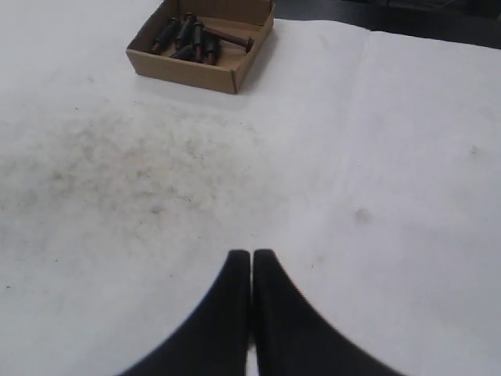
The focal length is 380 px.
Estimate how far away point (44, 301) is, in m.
0.36
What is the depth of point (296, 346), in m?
0.07
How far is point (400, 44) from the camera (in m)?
0.53
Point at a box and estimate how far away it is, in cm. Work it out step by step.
Position in the image: (185, 69)
Edge pixels: (127, 47), (261, 47)
Size in the image = 261 - 127 = 134 px
Real size ~ 18.0 cm
Distance from the camera = focal length * real size / size in the image = 380 * 18.0 / 134 = 51.0 cm
